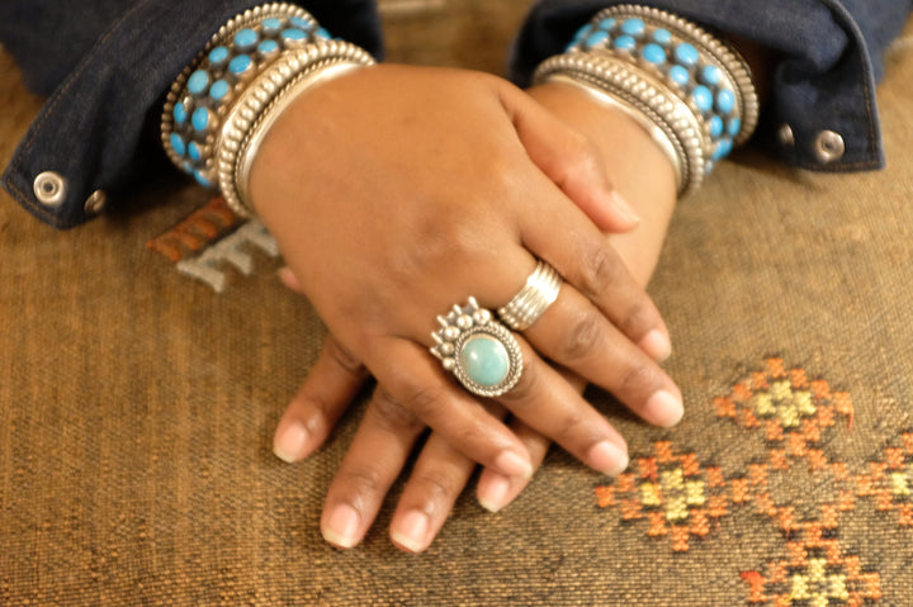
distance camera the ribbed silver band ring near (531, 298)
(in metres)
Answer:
about 0.378 m
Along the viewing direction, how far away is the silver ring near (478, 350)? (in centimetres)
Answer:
about 36.8 cm
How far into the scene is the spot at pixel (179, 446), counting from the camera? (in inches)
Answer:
about 15.5 in
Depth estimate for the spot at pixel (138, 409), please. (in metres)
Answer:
about 0.402 m
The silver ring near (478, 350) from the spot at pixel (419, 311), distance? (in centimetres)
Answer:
about 2.8 cm
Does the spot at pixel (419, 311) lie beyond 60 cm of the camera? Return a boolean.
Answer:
false
